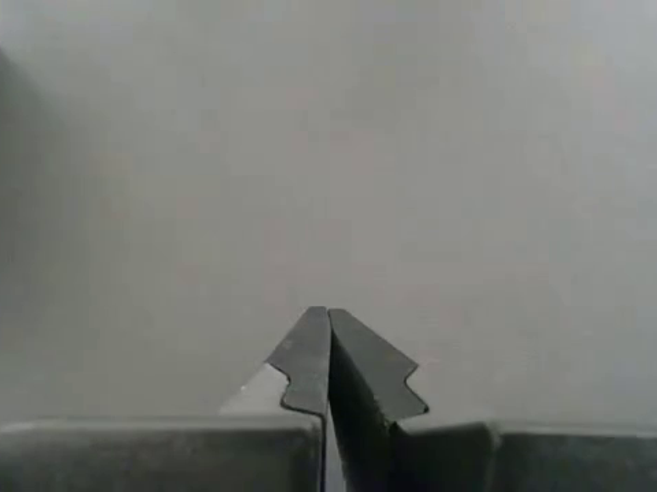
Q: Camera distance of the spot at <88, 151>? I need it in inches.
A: 8.0 in
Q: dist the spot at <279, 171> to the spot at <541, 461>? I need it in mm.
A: 170 mm
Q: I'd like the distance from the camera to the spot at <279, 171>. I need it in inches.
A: 7.7 in
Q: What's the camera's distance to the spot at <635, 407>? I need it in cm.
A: 14.8 cm
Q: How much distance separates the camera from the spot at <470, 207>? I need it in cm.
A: 18.4 cm
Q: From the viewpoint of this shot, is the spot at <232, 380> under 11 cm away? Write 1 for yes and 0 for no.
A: 0
